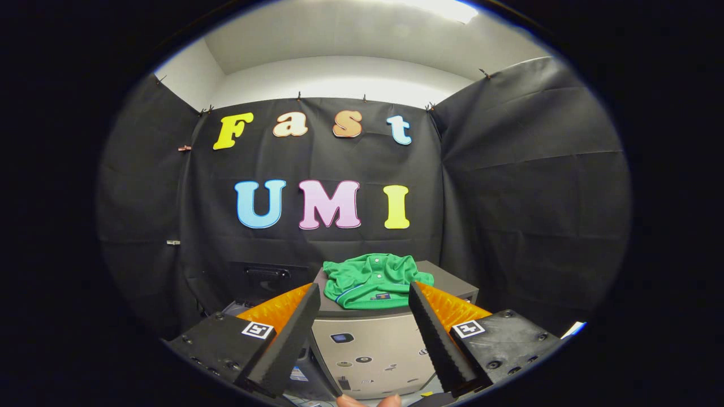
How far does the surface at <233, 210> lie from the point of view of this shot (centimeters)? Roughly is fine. About 88 centimeters from the camera.
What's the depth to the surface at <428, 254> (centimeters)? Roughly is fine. About 107 centimeters from the camera.
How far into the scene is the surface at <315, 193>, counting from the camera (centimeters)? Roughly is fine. Approximately 102 centimeters.
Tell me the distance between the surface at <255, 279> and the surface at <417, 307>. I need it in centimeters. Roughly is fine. Roughly 66 centimeters.
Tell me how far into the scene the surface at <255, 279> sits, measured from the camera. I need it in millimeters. That's 549 millimeters.
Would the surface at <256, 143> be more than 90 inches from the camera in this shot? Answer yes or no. no
